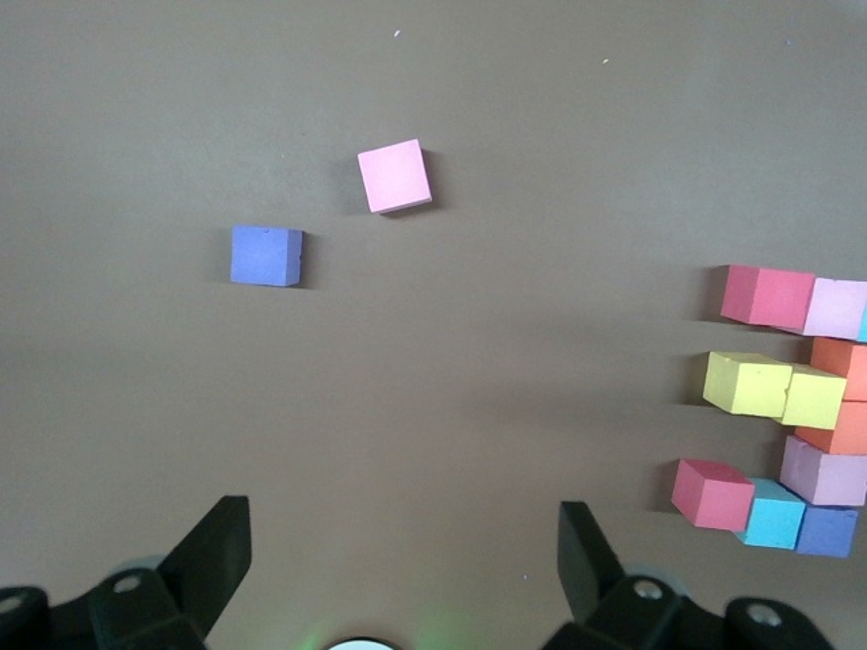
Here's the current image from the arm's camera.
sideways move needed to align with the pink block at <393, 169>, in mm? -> Should be 35 millimetres to the left.
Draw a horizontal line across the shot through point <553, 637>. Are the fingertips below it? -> No.
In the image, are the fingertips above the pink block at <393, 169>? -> No.
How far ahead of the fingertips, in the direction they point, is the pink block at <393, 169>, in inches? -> 15.1 inches forward.
